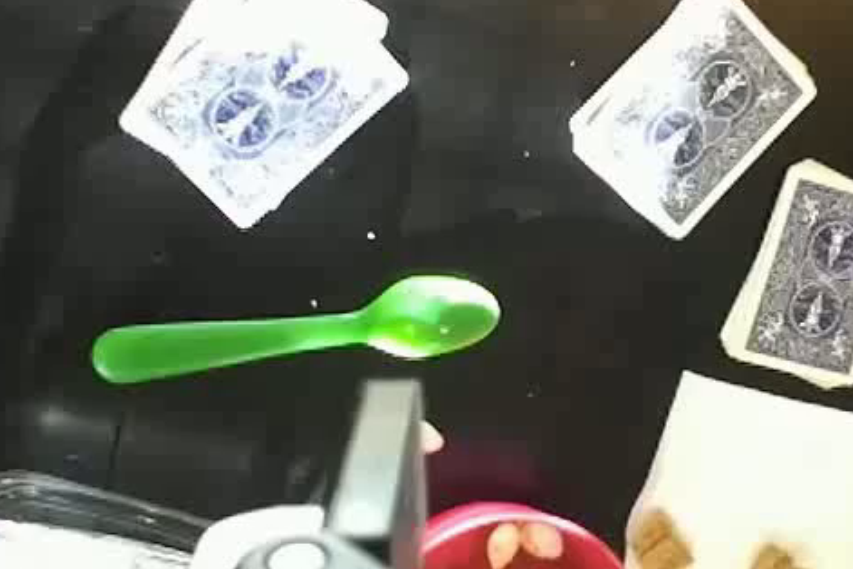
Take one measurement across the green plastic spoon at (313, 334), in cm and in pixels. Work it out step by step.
Actual size ≈ 16.0 cm
Edge pixels: (96, 373), (496, 303)
Apparent size = √((496 − 96)² + (373 − 303)²) = 406 px
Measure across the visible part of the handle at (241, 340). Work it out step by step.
Actual size ≈ 10.5 cm
Edge pixels: (92, 359), (362, 325)
Apparent size = √((362 − 92)² + (359 − 325)²) = 272 px
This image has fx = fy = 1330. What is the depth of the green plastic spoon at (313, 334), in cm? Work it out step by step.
Depth = focal length × actual size / apparent size = 1330 × 16.0 / 406 = 52.4 cm
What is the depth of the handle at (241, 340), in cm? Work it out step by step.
Depth = focal length × actual size / apparent size = 1330 × 10.5 / 272 = 51.3 cm
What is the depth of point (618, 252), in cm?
56.2
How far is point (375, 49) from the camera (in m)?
0.521
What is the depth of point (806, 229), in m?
0.580
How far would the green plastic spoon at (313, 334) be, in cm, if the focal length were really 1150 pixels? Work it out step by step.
Depth = focal length × actual size / apparent size = 1150 × 16.0 / 406 = 45.3 cm
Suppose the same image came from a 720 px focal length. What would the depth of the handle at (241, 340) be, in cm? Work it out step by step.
Depth = focal length × actual size / apparent size = 720 × 10.5 / 272 = 27.8 cm
